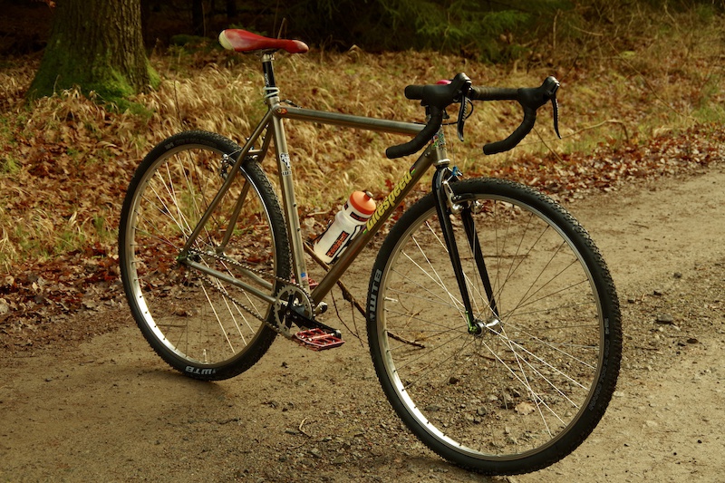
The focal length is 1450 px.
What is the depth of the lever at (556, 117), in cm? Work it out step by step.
Endpoints: (553, 95), (558, 138)
Real size ≈ 10.4 cm
Size in pixels = √((558 − 553)² + (138 − 95)²) = 43 px
Distance = focal length × real size / size in pixels = 1450 × 10.4 / 43 = 350.7 cm
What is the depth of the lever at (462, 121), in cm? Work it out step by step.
Endpoints: (464, 95), (459, 139)
Real size ≈ 9.7 cm
Size in pixels = √((464 − 459)² + (139 − 95)²) = 44 px
Distance = focal length × real size / size in pixels = 1450 × 9.7 / 44 = 319.7 cm
